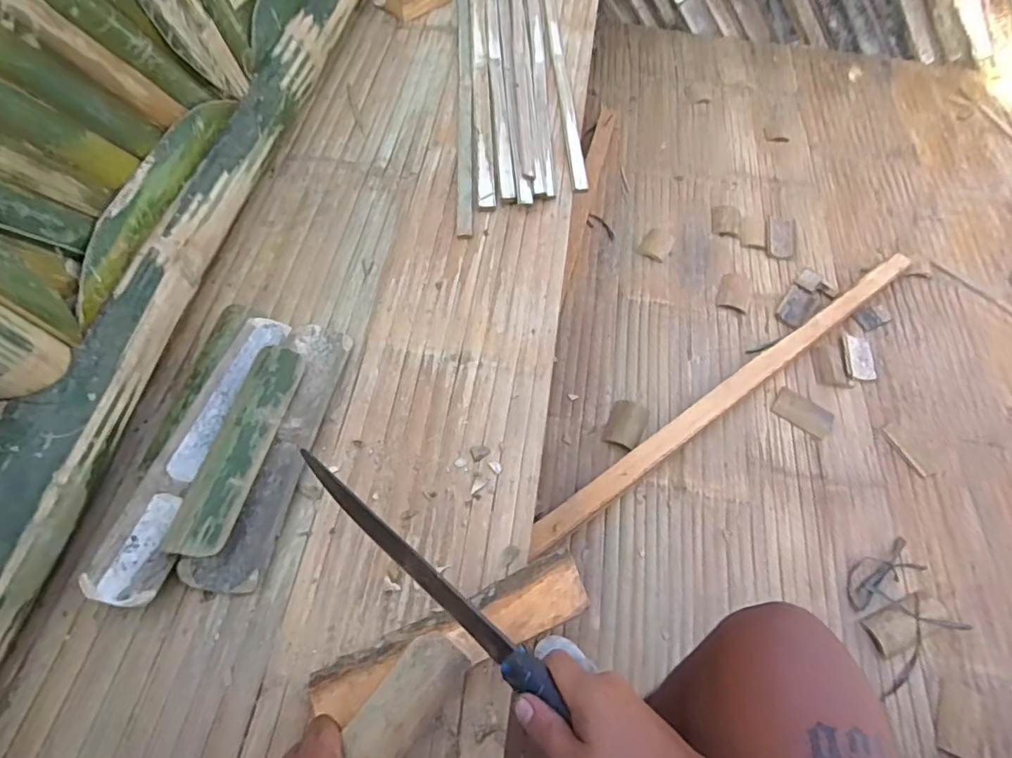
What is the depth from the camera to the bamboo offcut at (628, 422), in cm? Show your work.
Edge pixels: (634, 401), (617, 446)
Real size across the view: about 10.0 cm
Size in pixels = sqrt((634 - 617)^2 + (446 - 401)^2) = 48 px
Focal length: about 540 px
Depth = focal length * real size / size in pixels = 540 * 10.0 / 48 = 112.5 cm
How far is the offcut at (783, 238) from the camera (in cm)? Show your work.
Edge pixels: (780, 218), (780, 259)
Real size across the view: about 10.8 cm
Size in pixels = 259 - 218 = 41 px
Depth = focal length * real size / size in pixels = 540 * 10.8 / 41 = 142.2 cm
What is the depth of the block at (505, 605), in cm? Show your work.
Edge pixels: (311, 709), (580, 577)
Real size across the view: about 26.0 cm
Size in pixels = sqrt((580 - 311)^2 + (709 - 577)^2) = 300 px
Depth = focal length * real size / size in pixels = 540 * 26.0 / 300 = 46.8 cm
